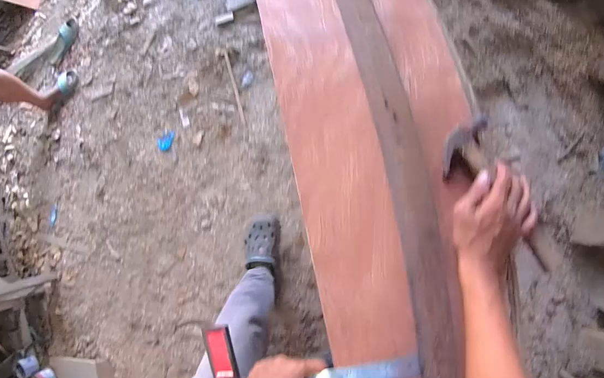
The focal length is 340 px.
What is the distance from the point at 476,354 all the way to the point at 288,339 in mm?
927

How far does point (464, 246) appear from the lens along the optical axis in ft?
1.251

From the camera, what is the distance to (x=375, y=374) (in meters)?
0.403

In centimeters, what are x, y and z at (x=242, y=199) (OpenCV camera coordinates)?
(-21.1, 3.4, 119.5)

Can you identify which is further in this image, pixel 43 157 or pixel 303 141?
pixel 43 157

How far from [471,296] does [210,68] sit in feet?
3.952

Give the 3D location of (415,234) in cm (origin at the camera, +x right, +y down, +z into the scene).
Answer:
(14.7, 5.6, 41.4)

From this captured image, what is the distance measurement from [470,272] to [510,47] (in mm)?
1244

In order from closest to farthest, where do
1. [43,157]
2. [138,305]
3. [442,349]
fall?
[442,349] < [138,305] < [43,157]

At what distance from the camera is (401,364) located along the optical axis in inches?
15.95

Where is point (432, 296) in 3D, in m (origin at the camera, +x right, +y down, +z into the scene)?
(0.172, 0.136, 0.399)

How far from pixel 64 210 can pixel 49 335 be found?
2.402 ft

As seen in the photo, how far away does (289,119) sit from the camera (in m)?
0.459

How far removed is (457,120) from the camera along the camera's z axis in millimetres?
439

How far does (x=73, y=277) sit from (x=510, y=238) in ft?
5.591

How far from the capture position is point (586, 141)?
3.486 feet

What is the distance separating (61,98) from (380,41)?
1.658m

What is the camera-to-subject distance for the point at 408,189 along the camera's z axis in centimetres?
42.4

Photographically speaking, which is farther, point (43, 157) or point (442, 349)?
point (43, 157)

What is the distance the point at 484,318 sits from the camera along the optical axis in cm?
32.1

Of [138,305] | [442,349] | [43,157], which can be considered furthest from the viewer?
[43,157]

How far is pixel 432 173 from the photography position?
0.424m
